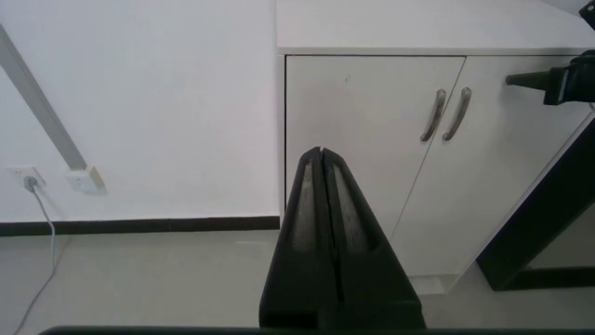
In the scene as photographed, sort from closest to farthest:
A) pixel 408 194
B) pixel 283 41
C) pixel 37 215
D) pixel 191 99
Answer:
pixel 283 41 < pixel 408 194 < pixel 191 99 < pixel 37 215

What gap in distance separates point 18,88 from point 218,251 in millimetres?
626

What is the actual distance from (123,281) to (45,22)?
67.8cm

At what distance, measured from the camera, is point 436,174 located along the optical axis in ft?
1.71

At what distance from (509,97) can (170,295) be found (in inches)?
35.70

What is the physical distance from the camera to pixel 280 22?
39.0 centimetres

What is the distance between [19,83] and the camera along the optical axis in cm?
62.4

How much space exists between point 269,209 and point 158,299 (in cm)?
39.8

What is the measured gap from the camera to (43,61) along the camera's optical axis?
0.61 m

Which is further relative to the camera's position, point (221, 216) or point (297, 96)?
point (221, 216)

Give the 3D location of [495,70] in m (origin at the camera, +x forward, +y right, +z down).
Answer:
(0.393, 0.258, -0.132)

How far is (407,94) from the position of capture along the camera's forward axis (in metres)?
0.41

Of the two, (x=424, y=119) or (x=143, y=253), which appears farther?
(x=143, y=253)

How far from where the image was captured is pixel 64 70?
626 millimetres

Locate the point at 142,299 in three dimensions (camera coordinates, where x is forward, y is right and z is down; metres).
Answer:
(0.848, -0.430, 0.357)

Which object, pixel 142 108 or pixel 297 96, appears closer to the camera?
pixel 297 96

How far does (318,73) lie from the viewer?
0.37 meters

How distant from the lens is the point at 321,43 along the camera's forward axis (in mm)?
353

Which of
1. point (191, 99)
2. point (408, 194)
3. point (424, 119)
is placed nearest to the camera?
point (424, 119)

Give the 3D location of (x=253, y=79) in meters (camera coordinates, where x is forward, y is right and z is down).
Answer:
(0.661, -0.093, -0.199)

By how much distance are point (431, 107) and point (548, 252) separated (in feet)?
1.99

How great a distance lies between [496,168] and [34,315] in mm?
1164

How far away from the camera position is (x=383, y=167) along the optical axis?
1.635ft
